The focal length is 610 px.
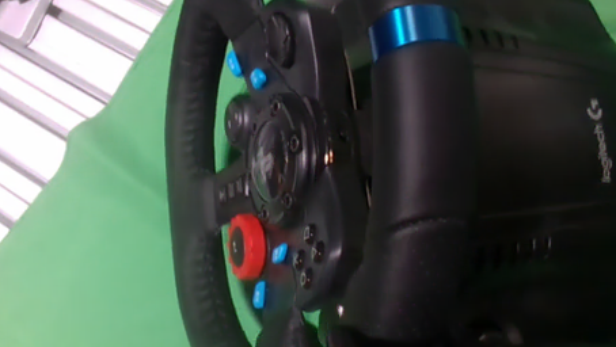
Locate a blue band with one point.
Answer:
(413, 26)

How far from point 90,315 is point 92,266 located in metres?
0.040

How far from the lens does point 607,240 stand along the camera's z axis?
281 mm

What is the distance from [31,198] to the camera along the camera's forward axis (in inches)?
20.84

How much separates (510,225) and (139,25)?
1.276 feet

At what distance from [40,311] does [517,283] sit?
1.323 ft

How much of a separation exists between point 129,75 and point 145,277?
172 mm

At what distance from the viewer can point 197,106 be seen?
1.060ft

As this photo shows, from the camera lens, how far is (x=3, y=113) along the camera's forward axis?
55.1 centimetres

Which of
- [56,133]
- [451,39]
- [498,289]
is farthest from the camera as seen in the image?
[56,133]

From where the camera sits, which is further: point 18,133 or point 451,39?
point 18,133

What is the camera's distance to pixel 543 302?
271 mm

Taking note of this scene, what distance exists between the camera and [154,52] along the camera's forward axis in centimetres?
52.0

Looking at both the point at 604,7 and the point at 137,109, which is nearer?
the point at 604,7

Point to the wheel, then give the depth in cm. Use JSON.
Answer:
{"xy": [194, 155], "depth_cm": 32.1}

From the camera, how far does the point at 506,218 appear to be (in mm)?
254

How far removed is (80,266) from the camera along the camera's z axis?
1.651 feet

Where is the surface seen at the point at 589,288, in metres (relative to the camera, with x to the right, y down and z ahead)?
(0.129, 0.053, 0.285)

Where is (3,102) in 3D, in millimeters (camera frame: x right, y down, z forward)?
(-275, -64, 552)
